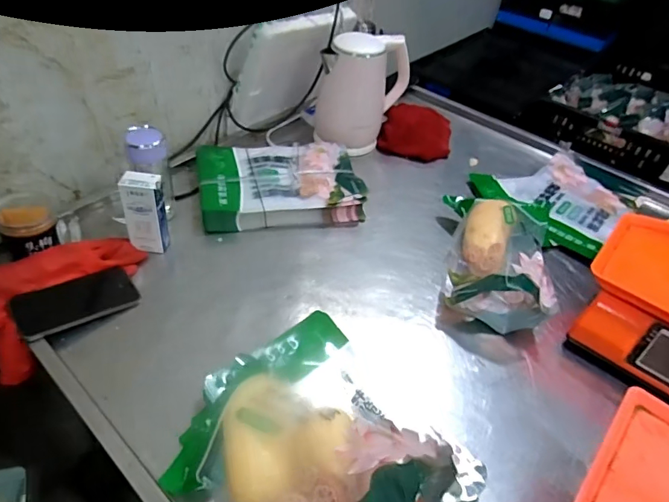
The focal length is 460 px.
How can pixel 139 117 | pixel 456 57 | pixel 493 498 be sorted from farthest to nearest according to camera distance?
pixel 456 57 → pixel 139 117 → pixel 493 498

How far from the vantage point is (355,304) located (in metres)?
0.725

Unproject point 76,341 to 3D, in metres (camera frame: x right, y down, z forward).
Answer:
(-0.356, 0.125, 0.618)

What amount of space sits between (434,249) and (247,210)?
330 millimetres

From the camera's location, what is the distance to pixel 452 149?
105.3cm

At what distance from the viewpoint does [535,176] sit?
3.214 ft

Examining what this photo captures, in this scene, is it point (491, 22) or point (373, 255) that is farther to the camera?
point (491, 22)

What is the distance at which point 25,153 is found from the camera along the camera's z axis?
694 millimetres

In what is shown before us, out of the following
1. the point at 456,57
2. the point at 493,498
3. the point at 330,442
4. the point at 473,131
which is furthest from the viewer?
the point at 456,57

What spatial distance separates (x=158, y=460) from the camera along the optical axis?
1.895 ft

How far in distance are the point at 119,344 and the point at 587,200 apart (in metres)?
0.898

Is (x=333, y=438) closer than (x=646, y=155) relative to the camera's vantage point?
Yes

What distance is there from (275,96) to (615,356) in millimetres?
735

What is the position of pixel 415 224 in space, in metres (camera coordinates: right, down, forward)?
(0.148, -0.049, 0.866)

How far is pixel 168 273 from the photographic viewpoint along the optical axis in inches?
28.56

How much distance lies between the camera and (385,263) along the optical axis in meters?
0.793

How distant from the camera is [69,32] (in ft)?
2.138

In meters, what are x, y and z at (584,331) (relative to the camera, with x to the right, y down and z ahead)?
(0.358, 0.116, 0.691)

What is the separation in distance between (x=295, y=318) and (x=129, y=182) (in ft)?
1.029

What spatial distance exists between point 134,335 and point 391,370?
1.217ft

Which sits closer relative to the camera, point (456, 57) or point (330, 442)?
point (330, 442)

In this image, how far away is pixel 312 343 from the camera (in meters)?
0.633

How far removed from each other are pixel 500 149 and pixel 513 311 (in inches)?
18.34
